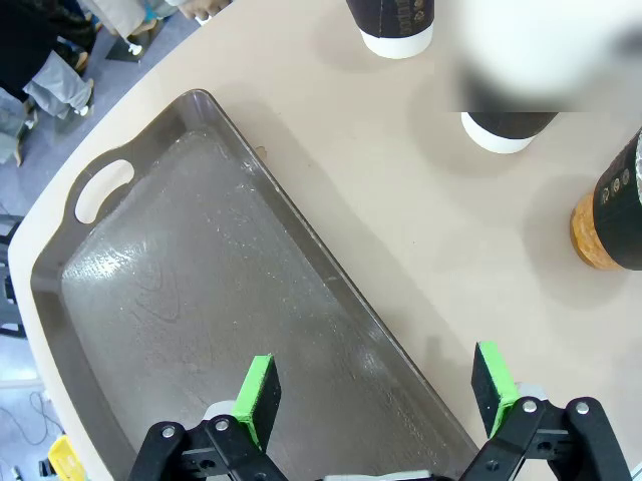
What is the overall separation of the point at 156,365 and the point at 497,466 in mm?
282

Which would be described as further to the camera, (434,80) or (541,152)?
(434,80)

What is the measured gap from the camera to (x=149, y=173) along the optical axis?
0.31 m

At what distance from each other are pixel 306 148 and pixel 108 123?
245 mm

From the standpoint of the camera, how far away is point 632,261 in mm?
147

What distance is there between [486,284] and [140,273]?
0.28 metres

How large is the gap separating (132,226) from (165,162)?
0.07 m

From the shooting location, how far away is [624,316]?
0.19 meters

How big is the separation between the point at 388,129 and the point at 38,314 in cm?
38.6

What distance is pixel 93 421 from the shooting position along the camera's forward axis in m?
0.27

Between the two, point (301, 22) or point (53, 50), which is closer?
point (301, 22)

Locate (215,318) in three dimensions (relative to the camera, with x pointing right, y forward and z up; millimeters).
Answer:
(-82, 271, -56)

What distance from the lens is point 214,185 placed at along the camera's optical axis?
289 millimetres

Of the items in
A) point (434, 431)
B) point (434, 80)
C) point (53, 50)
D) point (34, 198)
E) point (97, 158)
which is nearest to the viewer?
point (434, 431)

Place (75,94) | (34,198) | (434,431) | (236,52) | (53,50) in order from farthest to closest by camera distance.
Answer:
(34,198), (75,94), (53,50), (236,52), (434,431)

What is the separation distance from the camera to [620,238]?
0.15m

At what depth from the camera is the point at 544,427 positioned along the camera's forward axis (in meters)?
0.09

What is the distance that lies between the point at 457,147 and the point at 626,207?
0.446 ft

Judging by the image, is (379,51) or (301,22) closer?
(379,51)

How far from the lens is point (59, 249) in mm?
316

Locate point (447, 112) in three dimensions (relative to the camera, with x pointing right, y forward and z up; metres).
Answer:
(0.097, 0.251, 0.101)

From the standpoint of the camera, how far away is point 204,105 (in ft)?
0.92

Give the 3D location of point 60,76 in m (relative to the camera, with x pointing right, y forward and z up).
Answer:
(-1.302, 1.340, 0.849)
